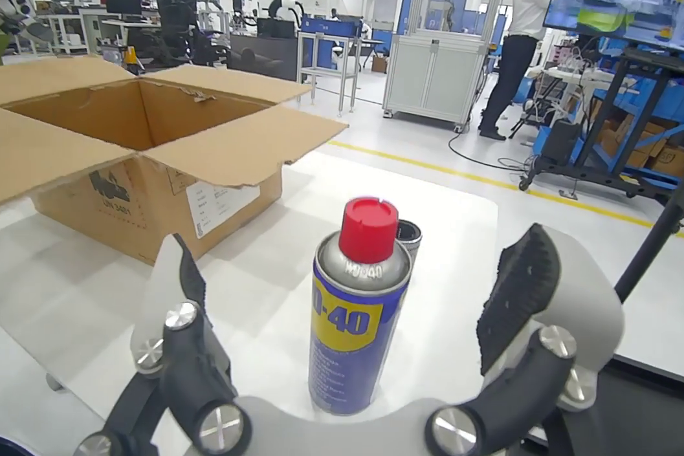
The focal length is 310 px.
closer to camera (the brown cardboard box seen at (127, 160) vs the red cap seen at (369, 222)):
the red cap
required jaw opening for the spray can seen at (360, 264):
5.7 centimeters
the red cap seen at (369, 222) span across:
3.1 centimeters
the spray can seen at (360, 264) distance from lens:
18.3 centimeters
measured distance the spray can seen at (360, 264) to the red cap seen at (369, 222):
2.8 centimeters
